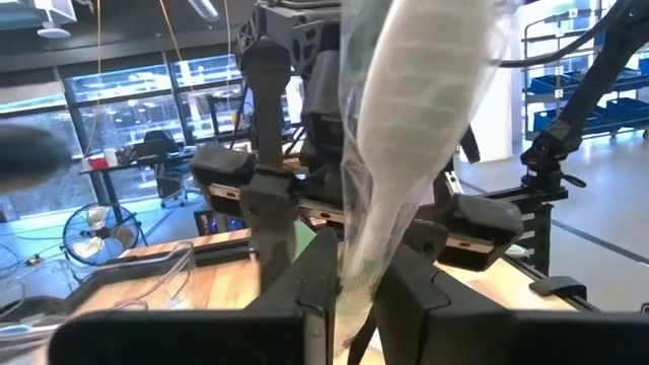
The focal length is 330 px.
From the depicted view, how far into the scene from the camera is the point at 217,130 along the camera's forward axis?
13.050ft

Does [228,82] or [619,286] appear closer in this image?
[619,286]

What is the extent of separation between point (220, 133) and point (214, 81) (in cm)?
61.9

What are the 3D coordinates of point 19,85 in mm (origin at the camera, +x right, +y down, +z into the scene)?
(-3566, -1160, 3777)

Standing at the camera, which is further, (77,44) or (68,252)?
(77,44)

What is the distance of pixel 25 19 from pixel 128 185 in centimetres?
206.1

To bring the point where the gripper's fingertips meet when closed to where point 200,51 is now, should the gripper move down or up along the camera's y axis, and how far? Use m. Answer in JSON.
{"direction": "up", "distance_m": 1.620}

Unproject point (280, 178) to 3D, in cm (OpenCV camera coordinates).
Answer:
(-2.7, -0.4, 18.9)

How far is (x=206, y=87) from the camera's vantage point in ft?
12.88

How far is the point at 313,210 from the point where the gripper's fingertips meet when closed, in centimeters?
8.6

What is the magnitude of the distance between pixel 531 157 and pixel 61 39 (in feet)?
16.10

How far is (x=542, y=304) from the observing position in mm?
401

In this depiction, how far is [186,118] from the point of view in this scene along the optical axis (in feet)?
13.02

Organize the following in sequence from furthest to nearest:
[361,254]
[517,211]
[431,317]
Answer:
[517,211]
[361,254]
[431,317]

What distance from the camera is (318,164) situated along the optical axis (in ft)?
0.62

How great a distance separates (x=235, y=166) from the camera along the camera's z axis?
0.19m

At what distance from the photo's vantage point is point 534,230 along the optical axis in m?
0.71

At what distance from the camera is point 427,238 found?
0.533 feet

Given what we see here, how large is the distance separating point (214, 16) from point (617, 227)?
14.296 feet

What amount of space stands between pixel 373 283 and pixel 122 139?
4.60 m

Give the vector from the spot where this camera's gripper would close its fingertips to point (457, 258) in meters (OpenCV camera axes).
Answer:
(0.065, 0.022, 0.077)

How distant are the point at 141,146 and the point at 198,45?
1391mm

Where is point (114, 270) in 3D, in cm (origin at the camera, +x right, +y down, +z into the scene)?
(-43.3, 17.3, 66.2)

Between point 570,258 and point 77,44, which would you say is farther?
point 77,44

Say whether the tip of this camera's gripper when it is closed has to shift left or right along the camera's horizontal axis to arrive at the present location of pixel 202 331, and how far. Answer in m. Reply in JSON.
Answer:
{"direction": "left", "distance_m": 0.023}

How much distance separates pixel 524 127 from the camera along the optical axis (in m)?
3.88

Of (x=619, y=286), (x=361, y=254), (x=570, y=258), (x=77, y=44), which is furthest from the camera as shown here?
(x=77, y=44)
